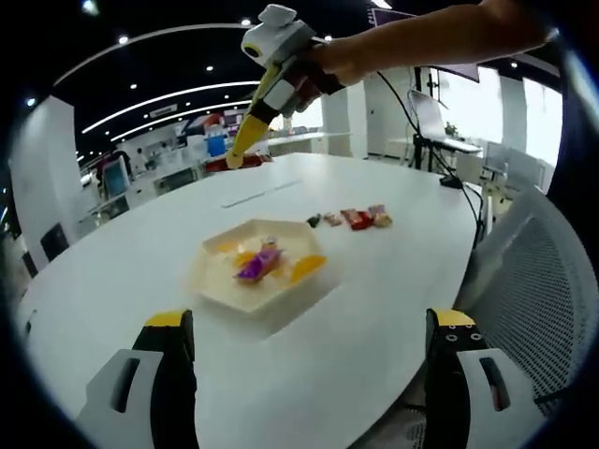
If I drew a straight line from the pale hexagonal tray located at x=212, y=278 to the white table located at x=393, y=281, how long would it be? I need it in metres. 0.266 metres
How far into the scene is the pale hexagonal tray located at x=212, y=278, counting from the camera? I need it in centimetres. 27.2 centimetres
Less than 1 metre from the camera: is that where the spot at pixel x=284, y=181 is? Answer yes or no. yes
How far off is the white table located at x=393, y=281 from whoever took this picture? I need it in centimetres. 25.0 centimetres
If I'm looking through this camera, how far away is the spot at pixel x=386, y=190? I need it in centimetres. 55.6 centimetres
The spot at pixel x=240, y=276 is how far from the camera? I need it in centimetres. 26.5 centimetres
